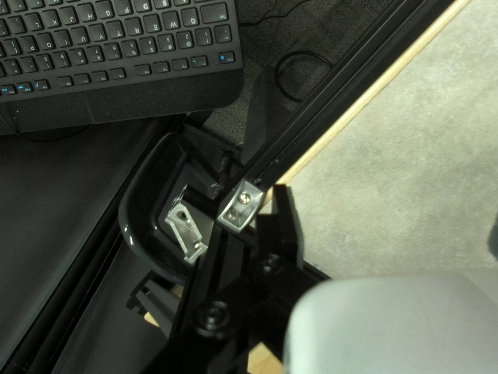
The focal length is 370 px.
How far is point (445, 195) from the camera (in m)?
0.252
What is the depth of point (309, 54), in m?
1.039
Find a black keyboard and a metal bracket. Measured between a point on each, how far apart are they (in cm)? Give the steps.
Black keyboard: at (0, 51), depth ≈ 38.7 cm
Metal bracket: at (242, 203), depth ≈ 26.2 cm
Gap in the image plane ≈ 29.6 cm
Depth gap = 38.7 − 26.2 = 12.5 cm
Distance = √(gap in the image plane² + depth gap²) = √(29.6² + 12.5²) = 32.1 cm
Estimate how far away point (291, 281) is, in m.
0.100
